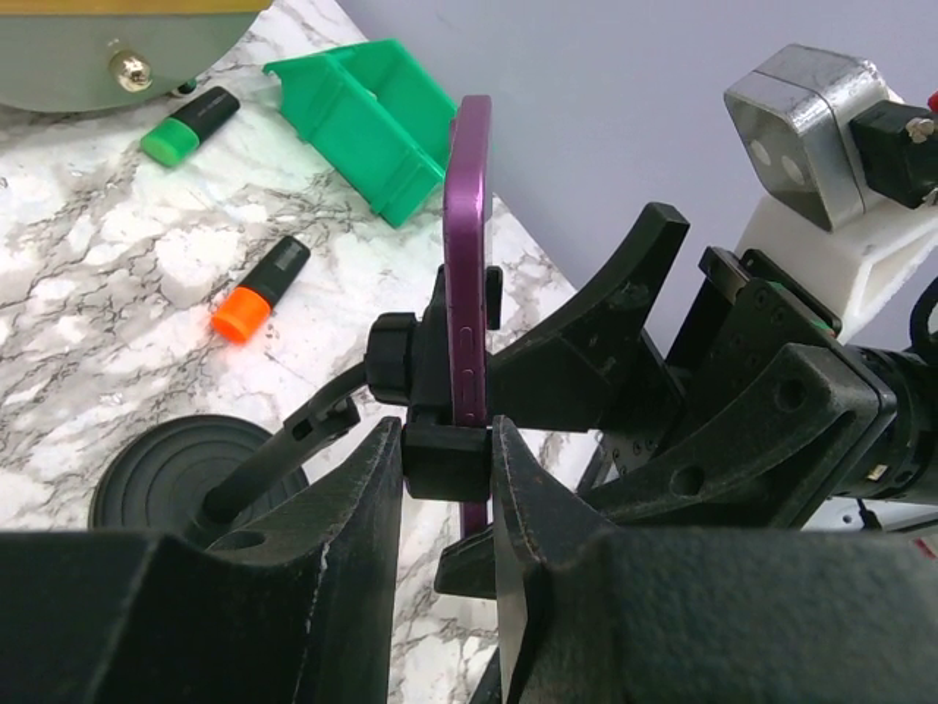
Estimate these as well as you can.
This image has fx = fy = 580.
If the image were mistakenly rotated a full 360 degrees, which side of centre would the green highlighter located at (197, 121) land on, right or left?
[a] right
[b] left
[b]
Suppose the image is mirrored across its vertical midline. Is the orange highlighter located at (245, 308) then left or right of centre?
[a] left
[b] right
[b]
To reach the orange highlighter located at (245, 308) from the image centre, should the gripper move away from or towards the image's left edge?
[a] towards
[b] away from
[a]
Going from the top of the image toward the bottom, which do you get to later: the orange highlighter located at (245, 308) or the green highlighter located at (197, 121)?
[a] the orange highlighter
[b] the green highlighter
[a]
